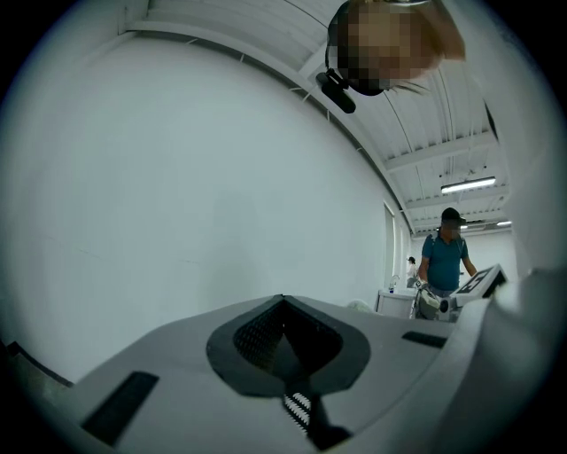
Estimate the distance between the camera and the spot at pixel (339, 202). (Unit: centimeters) Answer in JSON. Answer: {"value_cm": 113.2}
What's the range from the camera to the spot at pixel (255, 200), in centimeters? Answer in JSON. Answer: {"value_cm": 66.8}
How much more distant than the spot at pixel (252, 146) is the spot at pixel (314, 128), in centimeters? Answer in JSON. Answer: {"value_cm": 40.5}
